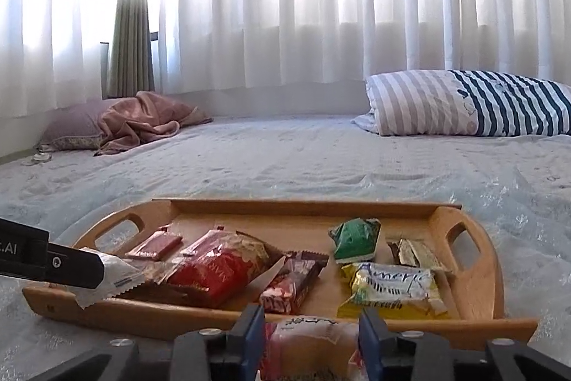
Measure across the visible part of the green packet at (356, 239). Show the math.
True span: about 3.8 cm
Edge pixels: (334, 243), (378, 237)
Span in pixels = sqrt((378 - 334)^2 + (243 - 237)^2) = 44 px
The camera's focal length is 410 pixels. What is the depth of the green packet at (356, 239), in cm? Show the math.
Depth = focal length * true span / span in pixels = 410 * 3.8 / 44 = 35.4 cm
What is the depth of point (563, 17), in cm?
140.8
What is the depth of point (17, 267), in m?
0.121
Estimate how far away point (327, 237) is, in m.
0.416
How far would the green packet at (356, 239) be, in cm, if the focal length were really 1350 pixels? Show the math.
Depth = focal length * true span / span in pixels = 1350 * 3.8 / 44 = 116.6 cm
